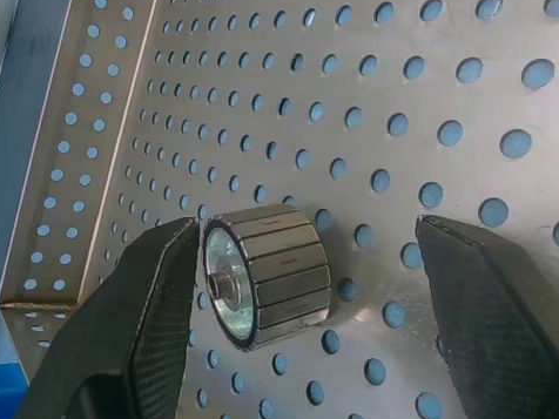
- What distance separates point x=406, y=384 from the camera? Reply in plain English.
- Roughly 4.3 inches from the viewpoint.
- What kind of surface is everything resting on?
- A perforated metal sheet
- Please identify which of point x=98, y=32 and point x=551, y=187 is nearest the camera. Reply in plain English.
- It looks like point x=551, y=187 is nearer.
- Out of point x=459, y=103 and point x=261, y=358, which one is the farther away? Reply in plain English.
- Point x=261, y=358 lies farther out.
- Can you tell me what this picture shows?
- A short, ridged metallic cylinder sits on a perforated metal surface between two dark gripper fingers.
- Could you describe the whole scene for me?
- Two dark gripper fingers reach in from the bottom corners, on either side of a silvery cylinder with a segmented outer surface and a small shaft in its end. It lies on a grey metal sheet covered in rows of round holes that look blue. On the left, the metal has a raised perforated side, with a bluish area beyond it.
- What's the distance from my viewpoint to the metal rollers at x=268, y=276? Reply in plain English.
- About 4.3 inches.
